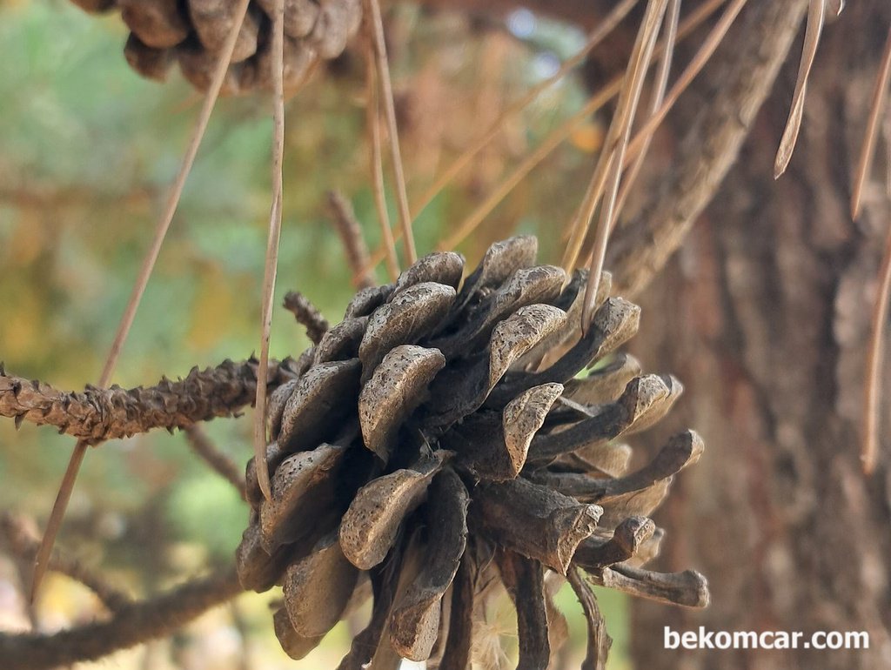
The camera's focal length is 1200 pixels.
How far is the brown pine needle @ (377, 166) from where the picture was taken?
1: 21.1 inches 2: 11.5 inches 3: 6.3 inches 4: 38.8 inches
-> 3: 6.3 inches
